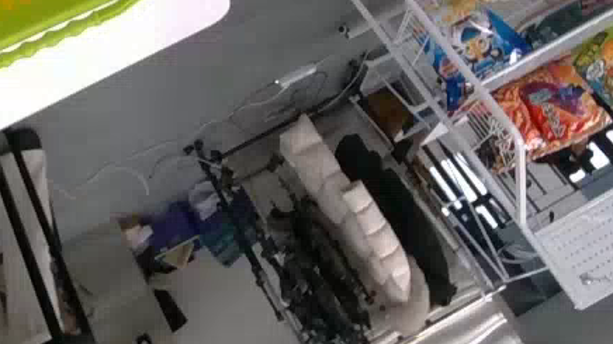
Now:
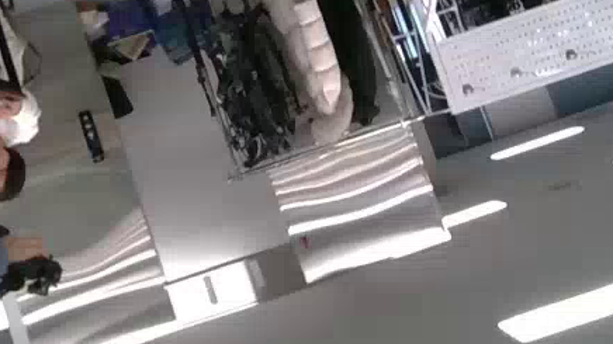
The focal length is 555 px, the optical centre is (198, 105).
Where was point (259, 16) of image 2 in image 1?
[308, 208]
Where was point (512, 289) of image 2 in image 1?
out of view
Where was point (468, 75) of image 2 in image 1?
[582, 263]
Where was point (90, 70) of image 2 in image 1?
[143, 290]
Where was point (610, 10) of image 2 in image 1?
out of view
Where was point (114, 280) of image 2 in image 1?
out of view
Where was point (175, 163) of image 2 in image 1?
out of view
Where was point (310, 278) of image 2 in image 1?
out of view
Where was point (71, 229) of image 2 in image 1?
out of view
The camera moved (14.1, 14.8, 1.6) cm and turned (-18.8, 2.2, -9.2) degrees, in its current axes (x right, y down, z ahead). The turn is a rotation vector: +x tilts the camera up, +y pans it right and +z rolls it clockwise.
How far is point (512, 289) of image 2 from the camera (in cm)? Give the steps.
In image 1: out of view, so can't triangulate
Depth ≈ 327.2 cm
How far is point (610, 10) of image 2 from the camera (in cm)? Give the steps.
In image 1: out of view, so can't triangulate
Depth ≈ 139.5 cm
